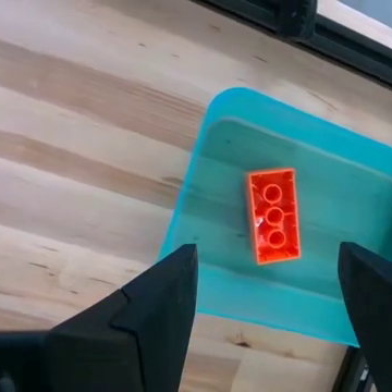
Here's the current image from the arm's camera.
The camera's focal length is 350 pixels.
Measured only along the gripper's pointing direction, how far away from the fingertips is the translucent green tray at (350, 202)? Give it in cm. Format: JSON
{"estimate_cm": 16.9}
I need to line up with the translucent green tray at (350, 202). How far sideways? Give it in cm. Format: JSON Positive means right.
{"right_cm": 7.9}
